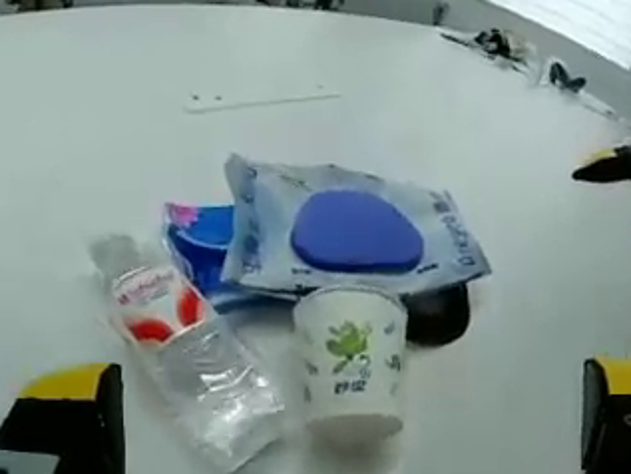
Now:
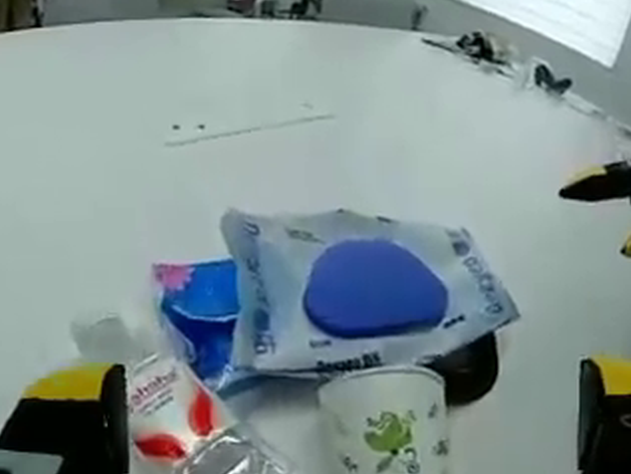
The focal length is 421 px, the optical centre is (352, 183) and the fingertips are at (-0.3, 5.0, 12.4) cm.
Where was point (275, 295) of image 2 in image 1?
[266, 226]
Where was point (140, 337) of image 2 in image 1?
[147, 252]
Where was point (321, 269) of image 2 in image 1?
[308, 210]
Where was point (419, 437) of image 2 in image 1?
[373, 347]
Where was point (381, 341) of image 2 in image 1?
[357, 276]
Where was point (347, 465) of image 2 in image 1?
[309, 369]
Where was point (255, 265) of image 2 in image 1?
[250, 200]
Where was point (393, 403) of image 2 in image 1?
[353, 315]
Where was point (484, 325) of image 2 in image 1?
[456, 274]
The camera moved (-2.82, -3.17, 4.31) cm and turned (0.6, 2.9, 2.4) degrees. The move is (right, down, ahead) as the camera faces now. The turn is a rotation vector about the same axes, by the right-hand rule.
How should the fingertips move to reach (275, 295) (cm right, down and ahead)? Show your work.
In image 1: (266, 226)
Lens distortion: small
Without the rotation = (266, 226) rotated by (-0.6, -2.9, -2.4) degrees = (245, 235)
Shift in y = 235 − 295 = -60 px
Pixels from centre = 235 − 183 = 52 px
Depth = (focal length × move down − pixels from centre × move ahead) ÷ shift = (421 × (-3.17) − 52 × 4.31) ÷ (-60) = (-1334.57 − 224.12) ÷ (-60) = -1558.69 ÷ (-60) = 26.0 cm
Right of the camera ≈ -4.9 cm
Down from the camera ≈ 7.2 cm
Offset = (right, down, depth) − fingertips = (-4.9, 7.2, 26.0) − (-0.3, 5.0, 12.4) = (-4.6, 2.2, 13.6) cm
Between the fingers? no
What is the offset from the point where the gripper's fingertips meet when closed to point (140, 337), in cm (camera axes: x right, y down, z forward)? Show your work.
In image 1: (147, 252)
Lens distortion: too large to triangulate
Depth ≈ 20.1 cm
Right of the camera ≈ -11.8 cm
Down from the camera ≈ 8.5 cm
Offset = (right, down, depth) − fingertips = (-11.8, 8.5, 20.1) − (-0.3, 5.0, 12.4) = (-11.5, 3.5, 7.7) cm
Between the fingers? no
